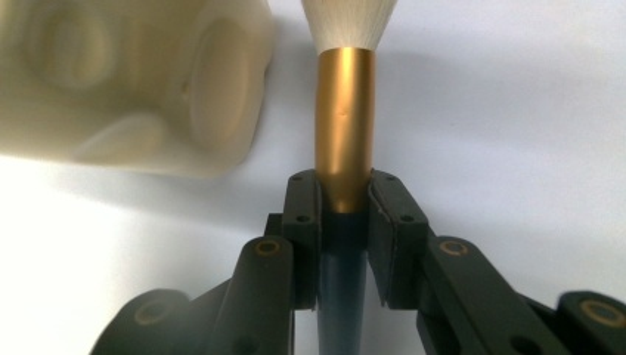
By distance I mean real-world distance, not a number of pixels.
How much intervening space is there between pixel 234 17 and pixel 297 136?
0.059m

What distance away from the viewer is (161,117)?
2.79 inches

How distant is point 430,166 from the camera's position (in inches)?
5.34

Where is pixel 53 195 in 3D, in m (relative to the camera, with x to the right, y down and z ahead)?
(-0.122, 0.009, 0.150)

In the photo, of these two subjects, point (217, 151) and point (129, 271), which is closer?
point (217, 151)

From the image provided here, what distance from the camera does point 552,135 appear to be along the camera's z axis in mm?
131

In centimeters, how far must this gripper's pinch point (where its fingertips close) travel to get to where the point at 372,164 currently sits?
3.4

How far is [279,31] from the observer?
5.69 inches

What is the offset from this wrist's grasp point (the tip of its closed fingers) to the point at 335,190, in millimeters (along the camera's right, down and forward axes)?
(-3, -5, -28)

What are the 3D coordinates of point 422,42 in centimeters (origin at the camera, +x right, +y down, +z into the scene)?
(4.9, -5.9, 13.9)

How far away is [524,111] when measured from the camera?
133 millimetres

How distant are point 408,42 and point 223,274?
13.0cm

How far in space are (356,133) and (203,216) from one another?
0.091 m

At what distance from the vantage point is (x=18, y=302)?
0.149 meters

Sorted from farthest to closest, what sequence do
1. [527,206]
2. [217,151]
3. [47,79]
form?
1. [527,206]
2. [217,151]
3. [47,79]

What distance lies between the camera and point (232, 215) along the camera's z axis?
14.2 centimetres

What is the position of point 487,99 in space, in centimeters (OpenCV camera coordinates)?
(7.5, -3.3, 13.5)

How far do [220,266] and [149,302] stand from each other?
8.7 centimetres

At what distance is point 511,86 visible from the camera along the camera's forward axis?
13.4cm

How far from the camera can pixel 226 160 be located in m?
0.123

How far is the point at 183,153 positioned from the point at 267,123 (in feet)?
0.189

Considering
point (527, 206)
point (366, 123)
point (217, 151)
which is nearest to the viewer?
point (366, 123)

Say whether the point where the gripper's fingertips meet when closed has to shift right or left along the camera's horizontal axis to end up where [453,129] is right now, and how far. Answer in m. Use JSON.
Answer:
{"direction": "right", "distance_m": 0.051}

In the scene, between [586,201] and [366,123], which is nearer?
[366,123]

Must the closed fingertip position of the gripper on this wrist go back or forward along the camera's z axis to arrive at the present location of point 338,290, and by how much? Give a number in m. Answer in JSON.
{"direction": "back", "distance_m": 0.023}

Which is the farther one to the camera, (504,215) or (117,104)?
(504,215)

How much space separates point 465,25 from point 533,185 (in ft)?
0.241
